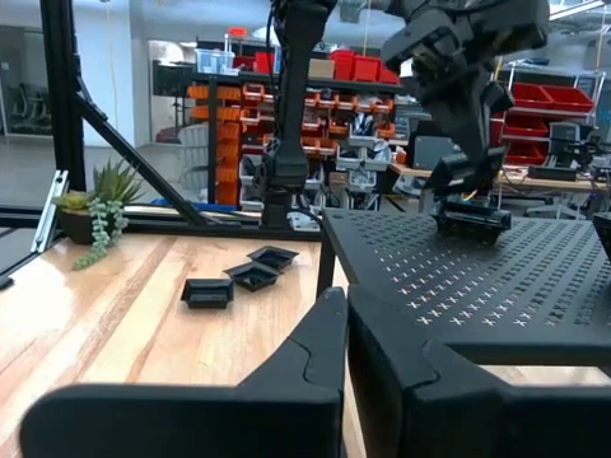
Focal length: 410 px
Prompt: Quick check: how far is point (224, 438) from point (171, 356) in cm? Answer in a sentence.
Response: A straight line from point (224, 438) to point (171, 356) would be 40.4 cm long.

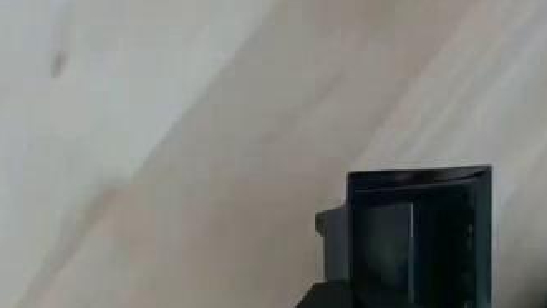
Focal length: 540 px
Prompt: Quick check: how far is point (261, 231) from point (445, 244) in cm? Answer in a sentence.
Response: A straight line from point (261, 231) to point (445, 244) would be 5.6 cm long.

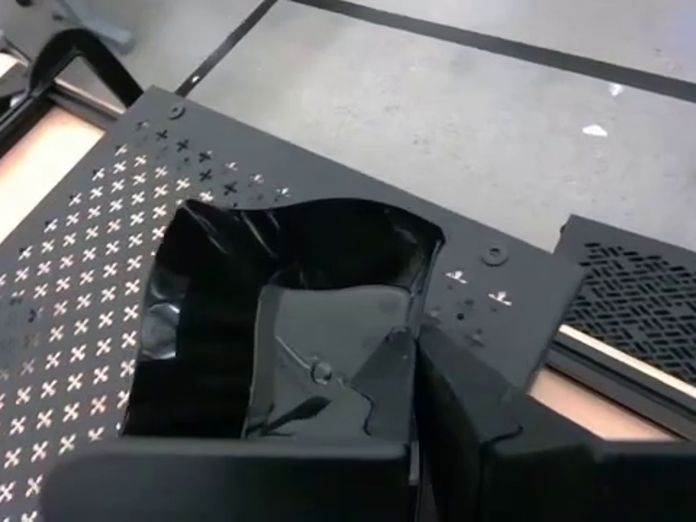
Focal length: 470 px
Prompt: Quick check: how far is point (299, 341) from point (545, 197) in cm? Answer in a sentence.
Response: A straight line from point (299, 341) to point (545, 197) would be 133.8 cm long.

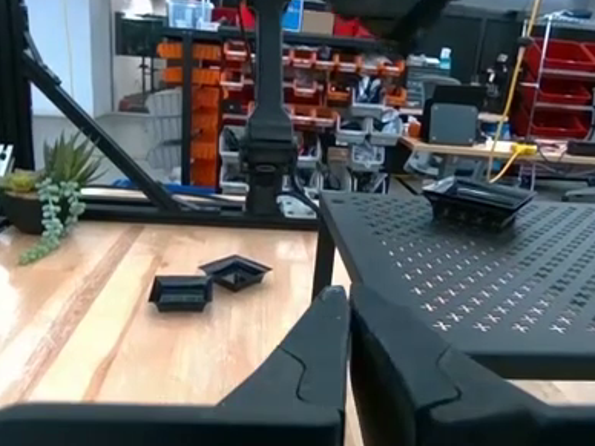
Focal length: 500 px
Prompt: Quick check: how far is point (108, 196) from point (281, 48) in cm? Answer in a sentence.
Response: A straight line from point (108, 196) to point (281, 48) would be 34.9 cm long.

